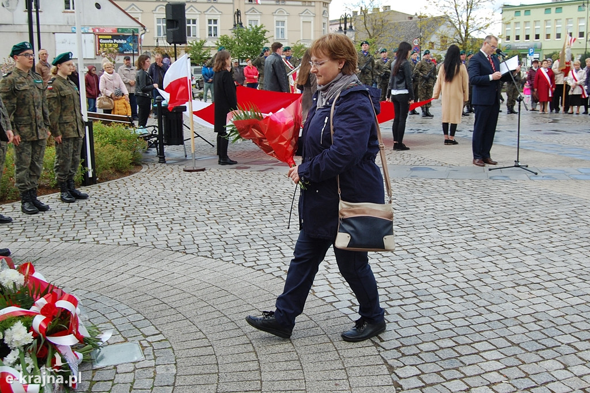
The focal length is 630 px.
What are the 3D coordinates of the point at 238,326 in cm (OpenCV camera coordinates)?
(-39, 90, 440)

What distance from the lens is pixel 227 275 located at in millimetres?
5500

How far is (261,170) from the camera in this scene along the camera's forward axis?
11.0 m

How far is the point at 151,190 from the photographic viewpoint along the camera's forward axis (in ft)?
30.9

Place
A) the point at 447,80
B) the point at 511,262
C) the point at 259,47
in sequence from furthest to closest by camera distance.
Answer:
the point at 259,47
the point at 447,80
the point at 511,262

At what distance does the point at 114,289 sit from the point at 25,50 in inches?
154

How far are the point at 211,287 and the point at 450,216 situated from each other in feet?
11.3

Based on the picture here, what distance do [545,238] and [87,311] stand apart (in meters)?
4.51

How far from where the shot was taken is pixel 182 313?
4.62 m

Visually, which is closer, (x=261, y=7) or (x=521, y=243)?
(x=521, y=243)

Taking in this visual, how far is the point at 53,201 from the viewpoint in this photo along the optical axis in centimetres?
870

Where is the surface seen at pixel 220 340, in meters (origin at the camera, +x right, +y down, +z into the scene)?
(-0.49, 0.94, 4.16)

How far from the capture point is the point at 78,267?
5.80 metres

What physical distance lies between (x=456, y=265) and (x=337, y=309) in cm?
152

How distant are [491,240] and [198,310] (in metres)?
3.28

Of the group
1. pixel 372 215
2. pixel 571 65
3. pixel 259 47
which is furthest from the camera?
pixel 259 47

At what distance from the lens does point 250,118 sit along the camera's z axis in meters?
3.99

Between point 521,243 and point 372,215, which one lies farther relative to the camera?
point 521,243

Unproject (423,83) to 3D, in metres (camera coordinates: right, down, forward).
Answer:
(3.98, -3.48, 19.66)

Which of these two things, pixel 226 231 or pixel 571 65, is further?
pixel 571 65

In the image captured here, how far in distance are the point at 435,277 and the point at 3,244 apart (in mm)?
4401

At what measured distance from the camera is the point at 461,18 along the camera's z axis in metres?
41.3

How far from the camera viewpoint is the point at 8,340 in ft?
10.7
